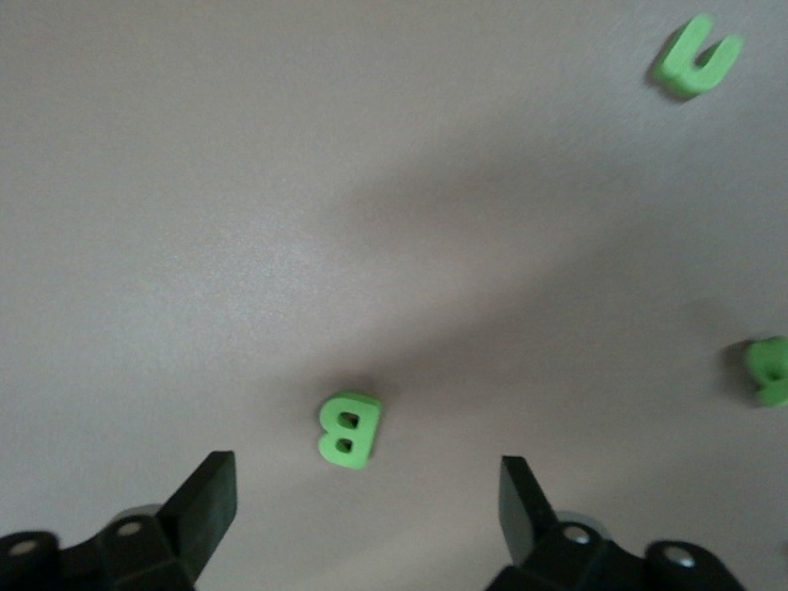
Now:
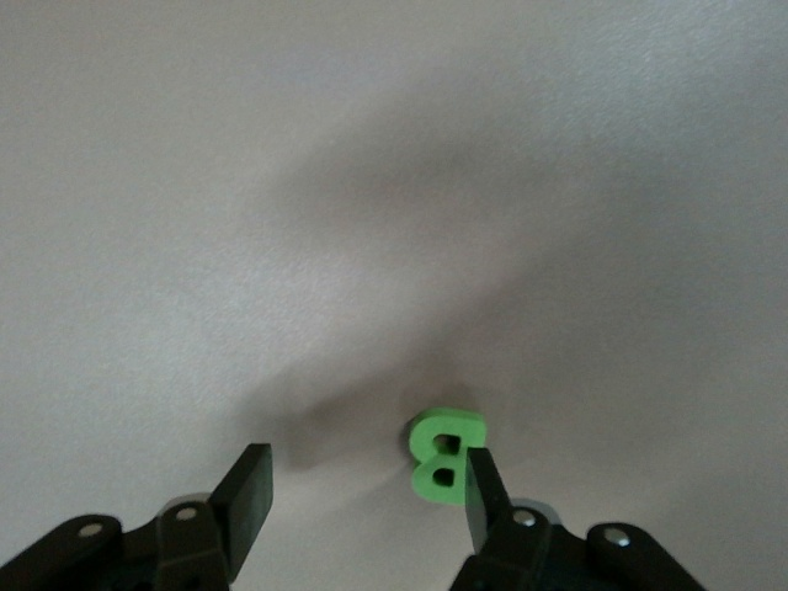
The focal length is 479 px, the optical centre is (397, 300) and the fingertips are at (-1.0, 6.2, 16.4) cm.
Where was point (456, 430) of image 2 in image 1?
[356, 410]
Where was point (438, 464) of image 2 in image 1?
[340, 435]
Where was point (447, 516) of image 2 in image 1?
[350, 477]
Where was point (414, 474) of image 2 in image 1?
[322, 442]
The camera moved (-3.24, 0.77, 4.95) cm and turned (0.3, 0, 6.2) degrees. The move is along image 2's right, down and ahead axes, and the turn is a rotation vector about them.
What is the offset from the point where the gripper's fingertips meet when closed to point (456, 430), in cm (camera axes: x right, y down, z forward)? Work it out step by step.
Same point in image 1: (356, 410)
Lens distortion: small
Without the rotation = (356, 410) rotated by (-0.3, 0, -6.2) degrees = (368, 416)
Disparity in x = 368 − 456 = -88 px
Pixels from centre = 368 − 397 = -29 px
Depth = (focal length × move right − pixels from centre × move ahead) / disparity = (479 × (-3.24) − (-29) × 4.95) / (-88) = (-1551.96 − (-143.55)) / (-88) = -1408.41 / (-88) = 16.0 cm
Right of the camera = (x − centre x) × depth / focal length = (456 − 397) × 16.0 / 479 = 2.0 cm
Down from the camera = (y − centre y) × depth / focal length = (430 − 300) × 16.0 / 479 = 4.3 cm
Offset = (right, down, depth) − fingertips = (2.0, 4.3, 16.0) − (-1.0, 6.2, 16.4) = (3.0, -1.9, -0.4) cm
Is that point where the fingertips would close? no
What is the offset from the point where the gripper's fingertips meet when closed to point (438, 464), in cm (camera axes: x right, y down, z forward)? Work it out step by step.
Same point in image 1: (340, 435)
Lens distortion: small
Without the rotation = (340, 435) rotated by (-0.3, 0, -6.2) degrees = (355, 443)
Disparity in x = 355 − 438 = -83 px
Pixels from centre = 355 − 397 = -42 px
Depth = (focal length × move right − pixels from centre × move ahead) / disparity = (479 × (-3.24) − (-42) × 4.95) / (-83) = (-1551.96 − (-207.9)) / (-83) = -1344.06 / (-83) = 16.2 cm
Right of the camera = (x − centre x) × depth / focal length = (438 − 397) × 16.2 / 479 = 1.4 cm
Down from the camera = (y − centre y) × depth / focal length = (464 − 300) × 16.2 / 479 = 5.5 cm
Offset = (right, down, depth) − fingertips = (1.4, 5.5, 16.2) − (-1.0, 6.2, 16.4) = (2.4, -0.7, -0.2) cm
Is that point where the fingertips would close? maybe
